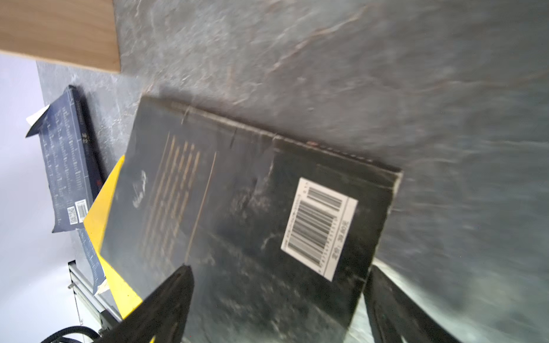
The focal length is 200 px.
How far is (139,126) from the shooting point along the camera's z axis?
0.592 ft

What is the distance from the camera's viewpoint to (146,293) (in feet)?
0.569

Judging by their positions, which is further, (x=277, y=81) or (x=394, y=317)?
(x=277, y=81)

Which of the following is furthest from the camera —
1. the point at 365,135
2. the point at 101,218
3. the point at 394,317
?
the point at 101,218

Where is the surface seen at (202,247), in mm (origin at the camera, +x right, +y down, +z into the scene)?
(-50, 49, 140)

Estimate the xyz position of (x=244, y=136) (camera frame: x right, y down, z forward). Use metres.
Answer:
(-0.018, -0.021, 0.123)

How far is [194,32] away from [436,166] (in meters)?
0.178

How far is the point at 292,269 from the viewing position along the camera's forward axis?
10.7 centimetres

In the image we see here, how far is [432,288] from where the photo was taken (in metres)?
0.096

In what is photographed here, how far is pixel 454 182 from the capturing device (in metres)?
0.085

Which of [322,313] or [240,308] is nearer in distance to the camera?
[322,313]

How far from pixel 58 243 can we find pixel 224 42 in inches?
25.26

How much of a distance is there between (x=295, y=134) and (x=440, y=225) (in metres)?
0.082

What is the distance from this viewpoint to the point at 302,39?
10.8cm

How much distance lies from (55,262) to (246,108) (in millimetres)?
673

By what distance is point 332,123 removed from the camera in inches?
4.23

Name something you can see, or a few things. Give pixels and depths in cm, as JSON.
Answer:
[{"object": "black book", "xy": [235, 208], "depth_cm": 12.5}]

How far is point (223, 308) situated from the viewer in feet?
0.430
